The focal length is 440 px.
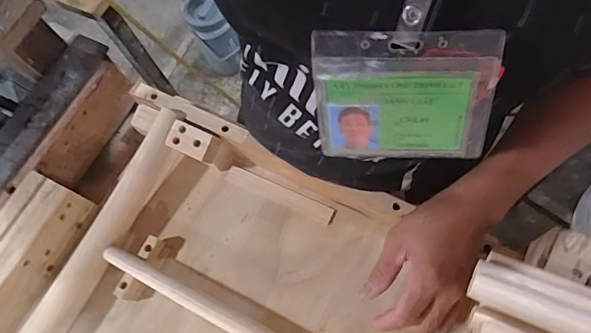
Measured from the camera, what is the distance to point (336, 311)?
1.698ft

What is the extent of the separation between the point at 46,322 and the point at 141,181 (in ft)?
0.638

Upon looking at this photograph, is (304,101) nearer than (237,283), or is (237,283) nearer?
(304,101)

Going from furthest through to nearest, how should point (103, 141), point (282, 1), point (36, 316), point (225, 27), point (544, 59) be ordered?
point (225, 27) → point (103, 141) → point (36, 316) → point (282, 1) → point (544, 59)

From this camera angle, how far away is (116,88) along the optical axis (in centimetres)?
63.9

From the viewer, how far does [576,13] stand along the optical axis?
21.4 cm

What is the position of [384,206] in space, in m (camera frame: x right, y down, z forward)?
(0.105, 0.048, 0.504)

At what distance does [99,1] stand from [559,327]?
909 millimetres

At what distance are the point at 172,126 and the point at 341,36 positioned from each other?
376 mm

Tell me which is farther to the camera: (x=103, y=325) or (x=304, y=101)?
(x=103, y=325)

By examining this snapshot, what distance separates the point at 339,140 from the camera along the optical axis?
0.923 feet

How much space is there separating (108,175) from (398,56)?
0.530m

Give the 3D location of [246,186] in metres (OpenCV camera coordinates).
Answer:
(-0.064, 0.028, 0.599)

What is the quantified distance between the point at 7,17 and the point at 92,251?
0.301m

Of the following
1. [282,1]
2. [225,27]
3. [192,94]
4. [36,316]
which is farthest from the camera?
[192,94]

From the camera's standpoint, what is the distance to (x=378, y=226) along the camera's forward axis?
54.2cm

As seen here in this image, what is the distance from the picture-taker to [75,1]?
0.891 meters

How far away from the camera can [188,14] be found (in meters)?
1.549

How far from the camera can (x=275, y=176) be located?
1.956 feet

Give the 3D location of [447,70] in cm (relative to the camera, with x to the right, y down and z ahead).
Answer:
(8.4, -5.2, 23.8)

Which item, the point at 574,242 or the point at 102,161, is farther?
the point at 102,161

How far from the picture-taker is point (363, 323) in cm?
50.6

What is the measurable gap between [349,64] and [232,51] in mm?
1409
